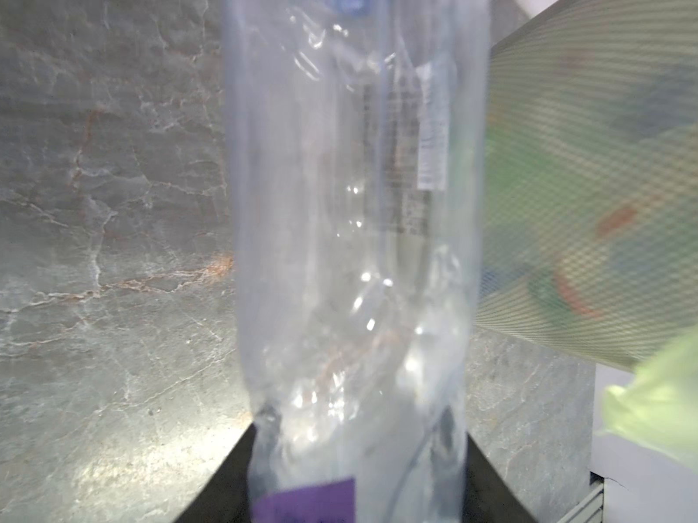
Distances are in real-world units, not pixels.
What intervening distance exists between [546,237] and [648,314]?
5.0cm

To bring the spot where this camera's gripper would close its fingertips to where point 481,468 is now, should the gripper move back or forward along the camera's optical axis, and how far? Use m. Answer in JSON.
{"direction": "back", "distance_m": 0.027}

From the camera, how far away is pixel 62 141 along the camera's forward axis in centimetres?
15.2

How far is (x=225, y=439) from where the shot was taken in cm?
19.8

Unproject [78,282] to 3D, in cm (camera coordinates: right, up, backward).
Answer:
(-14.5, -1.0, -15.7)

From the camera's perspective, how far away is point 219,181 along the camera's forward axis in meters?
0.193

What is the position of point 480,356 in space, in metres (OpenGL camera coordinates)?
(0.156, -0.105, -0.353)

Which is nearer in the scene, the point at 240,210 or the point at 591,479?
the point at 240,210

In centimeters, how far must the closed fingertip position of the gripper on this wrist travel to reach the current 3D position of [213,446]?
14.8

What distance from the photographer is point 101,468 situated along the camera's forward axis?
0.538 ft

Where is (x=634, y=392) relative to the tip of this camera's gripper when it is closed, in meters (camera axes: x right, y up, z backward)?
(0.121, -0.002, -0.030)

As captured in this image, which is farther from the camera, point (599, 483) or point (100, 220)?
point (599, 483)

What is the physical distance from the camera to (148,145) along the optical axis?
0.563ft

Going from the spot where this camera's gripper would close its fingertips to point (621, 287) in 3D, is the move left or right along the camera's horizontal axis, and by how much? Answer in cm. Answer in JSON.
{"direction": "right", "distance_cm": 11.9}

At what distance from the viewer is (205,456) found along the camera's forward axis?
0.192 metres

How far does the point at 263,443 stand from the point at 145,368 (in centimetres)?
13.7

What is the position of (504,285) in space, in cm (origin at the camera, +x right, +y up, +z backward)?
(9.6, -1.4, -18.2)

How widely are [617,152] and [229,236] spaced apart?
0.208m

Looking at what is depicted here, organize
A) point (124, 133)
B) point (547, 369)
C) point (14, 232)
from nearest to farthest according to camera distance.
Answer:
point (14, 232), point (124, 133), point (547, 369)

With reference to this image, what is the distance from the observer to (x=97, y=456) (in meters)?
0.163

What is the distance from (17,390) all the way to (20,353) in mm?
17

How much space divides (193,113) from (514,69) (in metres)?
0.195

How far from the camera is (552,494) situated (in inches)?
18.36

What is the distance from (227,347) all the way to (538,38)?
0.254 m

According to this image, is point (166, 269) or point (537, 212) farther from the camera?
point (166, 269)

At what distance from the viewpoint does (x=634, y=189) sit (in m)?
0.119

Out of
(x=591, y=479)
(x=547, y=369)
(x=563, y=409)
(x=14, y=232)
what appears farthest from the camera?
(x=591, y=479)
